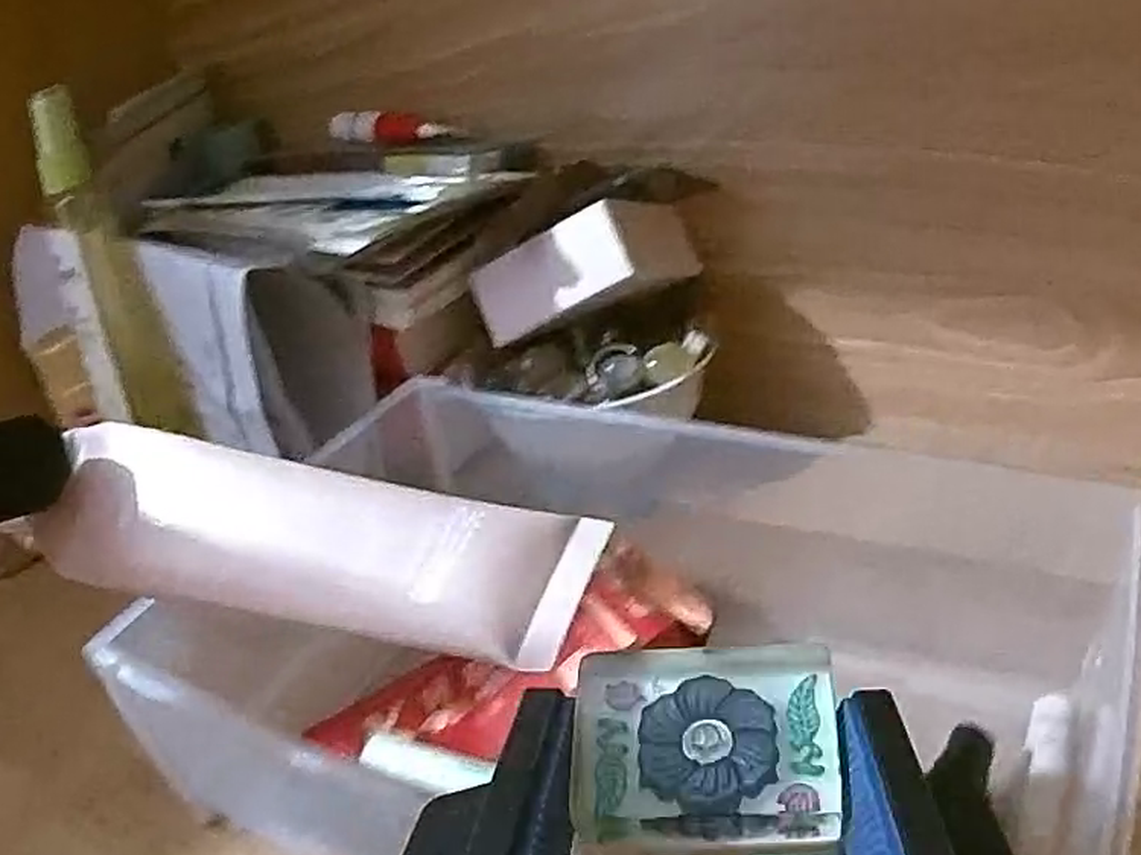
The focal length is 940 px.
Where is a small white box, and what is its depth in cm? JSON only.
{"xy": [618, 250], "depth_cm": 35.4}
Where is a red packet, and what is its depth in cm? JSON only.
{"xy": [457, 703], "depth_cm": 28.8}
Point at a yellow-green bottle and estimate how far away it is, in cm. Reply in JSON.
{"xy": [127, 332], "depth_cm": 35.3}
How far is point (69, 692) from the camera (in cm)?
31.5
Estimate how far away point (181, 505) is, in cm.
15.0
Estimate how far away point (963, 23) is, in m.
0.318
